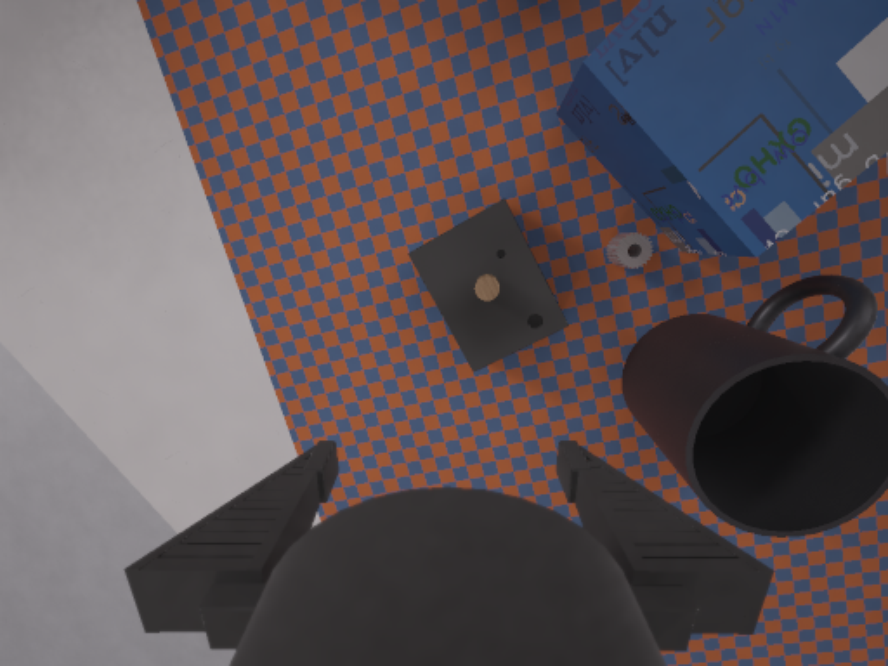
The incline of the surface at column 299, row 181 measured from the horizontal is 0°.
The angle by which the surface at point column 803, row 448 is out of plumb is 0°.
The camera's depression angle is 76°.
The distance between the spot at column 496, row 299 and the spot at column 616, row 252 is 3 in.
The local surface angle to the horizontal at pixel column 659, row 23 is 0°.
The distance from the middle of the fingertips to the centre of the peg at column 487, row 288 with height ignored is 2 in.
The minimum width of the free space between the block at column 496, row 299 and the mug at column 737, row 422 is 2 in.
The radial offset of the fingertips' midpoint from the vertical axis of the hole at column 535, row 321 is 2 in.
